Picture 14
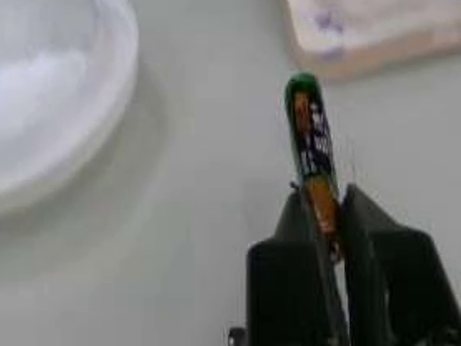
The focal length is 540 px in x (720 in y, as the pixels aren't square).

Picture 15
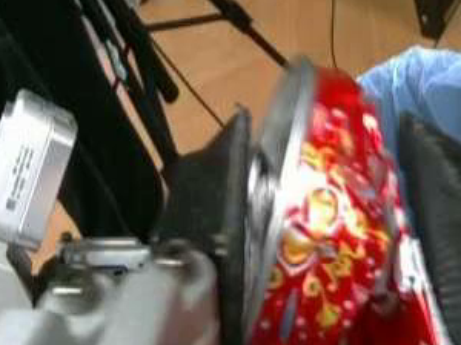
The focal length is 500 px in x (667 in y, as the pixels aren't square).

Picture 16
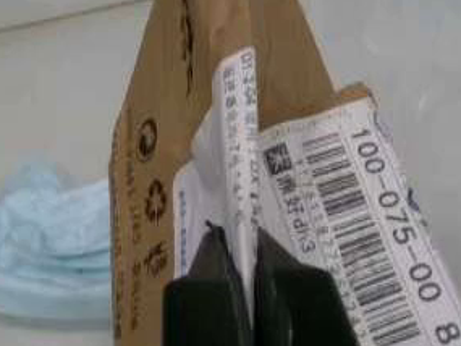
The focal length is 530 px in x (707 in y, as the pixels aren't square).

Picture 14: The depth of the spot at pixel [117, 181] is 6.8 in.
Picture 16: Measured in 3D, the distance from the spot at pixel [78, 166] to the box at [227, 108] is 8.8 in.
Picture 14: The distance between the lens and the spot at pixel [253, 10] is 8.6 in.
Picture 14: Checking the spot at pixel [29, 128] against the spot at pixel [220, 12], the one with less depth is the spot at pixel [29, 128].
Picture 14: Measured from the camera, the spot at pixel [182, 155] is 6.9 in away.
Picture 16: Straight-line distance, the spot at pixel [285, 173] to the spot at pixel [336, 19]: 9.4 in.
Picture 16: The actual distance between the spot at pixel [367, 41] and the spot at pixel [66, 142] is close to 8.1 in.
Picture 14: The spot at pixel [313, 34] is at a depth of 8.0 in.
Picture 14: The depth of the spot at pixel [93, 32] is 8.1 in.
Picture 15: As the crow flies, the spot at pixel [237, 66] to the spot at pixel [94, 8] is 41.1 in.
